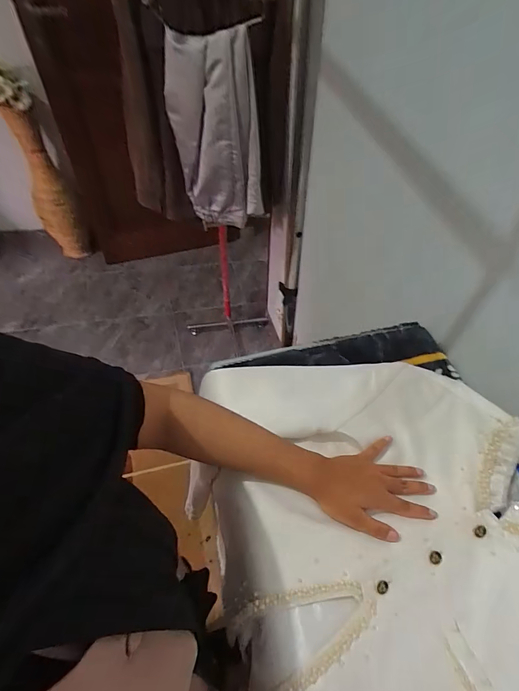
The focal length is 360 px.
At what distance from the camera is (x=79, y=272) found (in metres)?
2.230

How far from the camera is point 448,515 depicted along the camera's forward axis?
38.2 centimetres

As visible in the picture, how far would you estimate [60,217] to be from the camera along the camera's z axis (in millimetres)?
2066

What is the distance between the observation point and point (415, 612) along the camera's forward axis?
31.9 cm

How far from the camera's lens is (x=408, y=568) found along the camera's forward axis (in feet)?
1.137

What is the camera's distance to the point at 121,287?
221.7cm

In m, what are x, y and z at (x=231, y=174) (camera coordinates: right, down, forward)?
(-0.068, -0.492, 1.188)

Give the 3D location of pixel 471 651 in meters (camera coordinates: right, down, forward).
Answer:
(0.214, 0.312, 0.289)

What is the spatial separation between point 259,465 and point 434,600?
242 millimetres

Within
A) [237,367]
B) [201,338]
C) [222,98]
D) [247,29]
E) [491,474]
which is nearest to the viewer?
[491,474]

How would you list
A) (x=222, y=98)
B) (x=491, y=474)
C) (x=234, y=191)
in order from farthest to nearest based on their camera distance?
(x=234, y=191) → (x=222, y=98) → (x=491, y=474)

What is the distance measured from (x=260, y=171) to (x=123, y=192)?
0.950 metres

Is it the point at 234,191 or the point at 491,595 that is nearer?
the point at 491,595

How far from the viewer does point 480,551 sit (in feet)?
1.124

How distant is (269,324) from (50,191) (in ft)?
3.898

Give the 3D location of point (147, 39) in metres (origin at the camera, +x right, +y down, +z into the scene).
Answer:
(-0.244, -0.690, 1.002)

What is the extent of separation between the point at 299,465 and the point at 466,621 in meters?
0.242

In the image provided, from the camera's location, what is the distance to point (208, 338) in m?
1.900

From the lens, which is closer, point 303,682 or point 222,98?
point 303,682

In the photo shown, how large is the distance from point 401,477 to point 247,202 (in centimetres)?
105.7

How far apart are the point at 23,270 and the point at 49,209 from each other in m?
0.371

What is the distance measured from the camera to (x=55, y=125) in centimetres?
175.4

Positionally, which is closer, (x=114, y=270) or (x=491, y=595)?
(x=491, y=595)
